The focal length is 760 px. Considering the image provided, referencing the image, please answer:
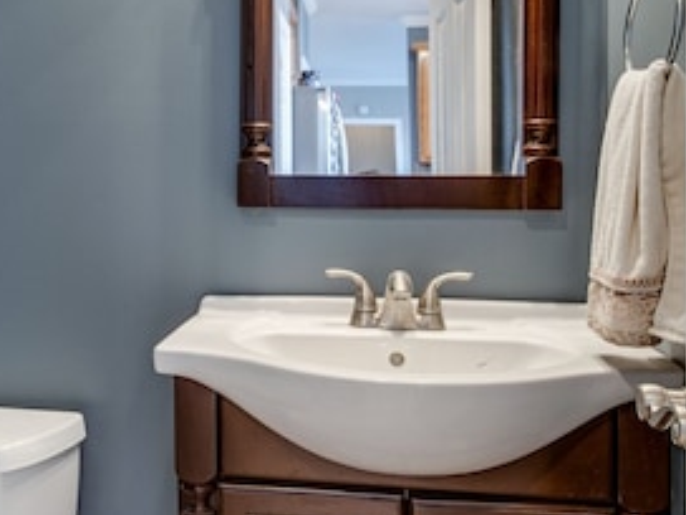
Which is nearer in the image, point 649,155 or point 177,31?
point 649,155

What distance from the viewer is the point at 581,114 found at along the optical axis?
1.46 metres

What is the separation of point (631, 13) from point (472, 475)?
2.31 ft

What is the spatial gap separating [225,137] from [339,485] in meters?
0.68

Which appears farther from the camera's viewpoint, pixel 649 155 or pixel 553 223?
pixel 553 223

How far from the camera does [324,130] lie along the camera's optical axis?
148 cm

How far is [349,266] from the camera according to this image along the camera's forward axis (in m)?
1.49

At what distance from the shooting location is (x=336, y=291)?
4.91 feet

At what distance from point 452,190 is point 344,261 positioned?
0.80ft

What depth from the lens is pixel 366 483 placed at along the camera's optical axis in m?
1.15

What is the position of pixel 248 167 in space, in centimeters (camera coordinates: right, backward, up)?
(-19, -144, 18)

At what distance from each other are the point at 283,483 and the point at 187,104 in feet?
2.40

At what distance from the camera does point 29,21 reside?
1.43 meters

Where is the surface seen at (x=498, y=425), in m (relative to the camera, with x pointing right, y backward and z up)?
(0.20, -1.07, -0.22)

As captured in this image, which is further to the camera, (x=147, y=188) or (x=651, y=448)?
(x=147, y=188)

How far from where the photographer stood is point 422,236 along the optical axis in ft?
4.87

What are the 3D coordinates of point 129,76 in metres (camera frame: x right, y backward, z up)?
(-0.43, -1.44, 0.36)

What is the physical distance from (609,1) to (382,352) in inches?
29.1

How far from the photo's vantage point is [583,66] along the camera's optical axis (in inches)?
56.9

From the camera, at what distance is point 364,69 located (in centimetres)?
147

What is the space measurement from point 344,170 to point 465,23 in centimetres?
36
